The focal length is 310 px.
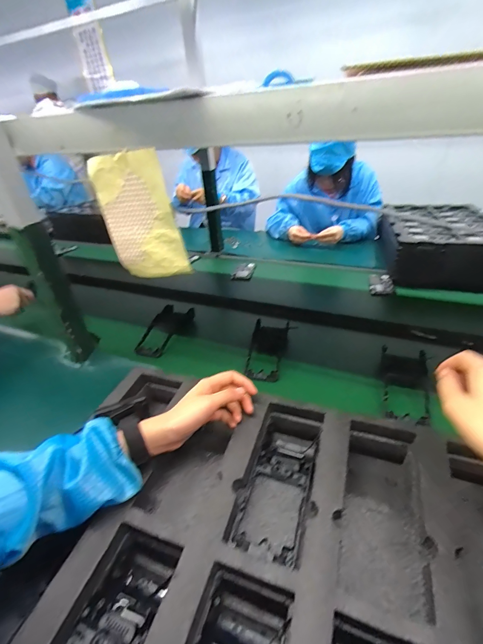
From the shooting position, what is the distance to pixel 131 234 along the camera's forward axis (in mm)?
486

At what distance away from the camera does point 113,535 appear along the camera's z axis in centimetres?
33.3

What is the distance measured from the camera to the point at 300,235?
1204mm

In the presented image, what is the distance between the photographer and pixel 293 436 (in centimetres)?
48.7

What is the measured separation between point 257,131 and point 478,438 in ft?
1.173

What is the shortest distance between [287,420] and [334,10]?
167.1 centimetres

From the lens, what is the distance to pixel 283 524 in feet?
1.142

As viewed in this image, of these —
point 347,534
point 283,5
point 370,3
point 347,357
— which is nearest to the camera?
point 347,534

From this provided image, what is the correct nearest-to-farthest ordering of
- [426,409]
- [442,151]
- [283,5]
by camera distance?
1. [426,409]
2. [283,5]
3. [442,151]

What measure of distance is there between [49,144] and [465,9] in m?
2.067

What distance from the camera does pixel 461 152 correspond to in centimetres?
194.1

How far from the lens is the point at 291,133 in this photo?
323mm

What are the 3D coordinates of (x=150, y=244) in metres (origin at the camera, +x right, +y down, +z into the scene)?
(-0.144, -0.122, 0.483)

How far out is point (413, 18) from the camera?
4.713ft

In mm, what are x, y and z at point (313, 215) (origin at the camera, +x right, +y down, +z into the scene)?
(319, -473, 1358)

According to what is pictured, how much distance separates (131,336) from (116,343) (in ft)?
0.130

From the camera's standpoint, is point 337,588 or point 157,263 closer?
point 337,588

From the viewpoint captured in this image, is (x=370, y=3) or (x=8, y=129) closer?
(x=8, y=129)

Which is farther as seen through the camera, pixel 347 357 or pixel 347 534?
pixel 347 357

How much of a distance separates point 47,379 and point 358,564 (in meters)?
0.718

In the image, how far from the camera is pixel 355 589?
0.971 feet

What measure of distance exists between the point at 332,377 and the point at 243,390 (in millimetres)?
257

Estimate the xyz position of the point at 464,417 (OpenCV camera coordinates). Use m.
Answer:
(0.195, 0.084, 0.267)
